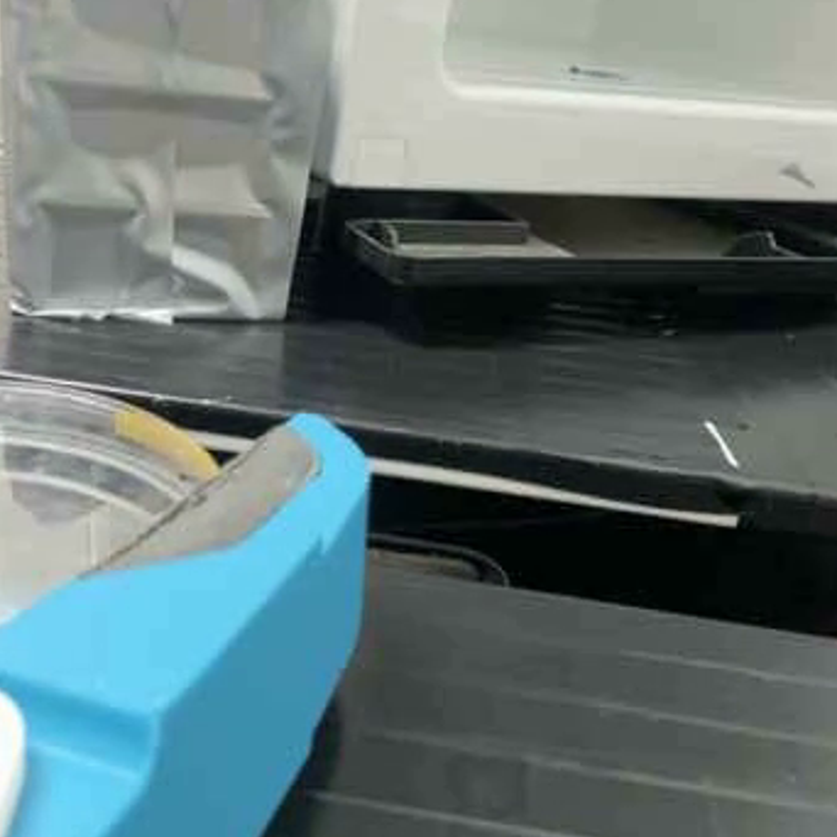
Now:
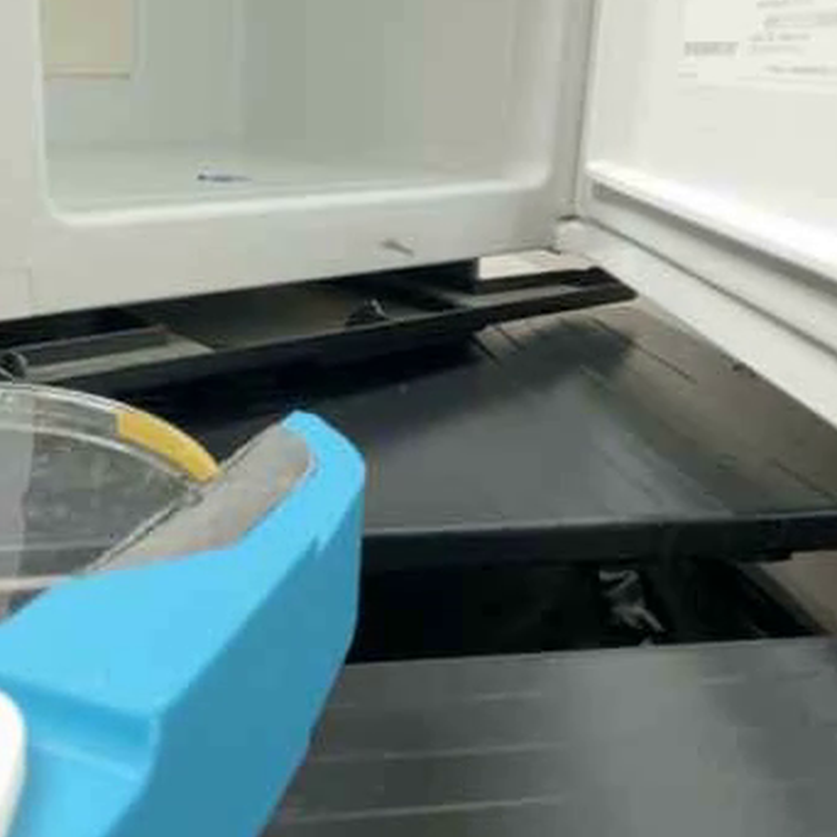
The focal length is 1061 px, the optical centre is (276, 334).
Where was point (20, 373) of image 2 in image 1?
[390, 245]
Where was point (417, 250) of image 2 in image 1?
[819, 184]
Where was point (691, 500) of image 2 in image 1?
out of view
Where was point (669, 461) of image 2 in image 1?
out of view
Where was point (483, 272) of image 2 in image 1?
out of view
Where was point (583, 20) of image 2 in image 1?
out of view
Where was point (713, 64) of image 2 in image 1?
out of view
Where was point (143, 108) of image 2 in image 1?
out of view
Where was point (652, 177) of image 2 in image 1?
out of view
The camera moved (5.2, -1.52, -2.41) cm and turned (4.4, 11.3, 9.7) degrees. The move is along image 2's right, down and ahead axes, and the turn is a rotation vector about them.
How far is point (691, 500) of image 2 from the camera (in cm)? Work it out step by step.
Match in image 1: out of view, so can't triangulate
Estimated depth ≈ 32.5 cm
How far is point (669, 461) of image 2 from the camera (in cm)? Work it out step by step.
Match in image 1: out of view, so can't triangulate
Estimated depth ≈ 35.6 cm
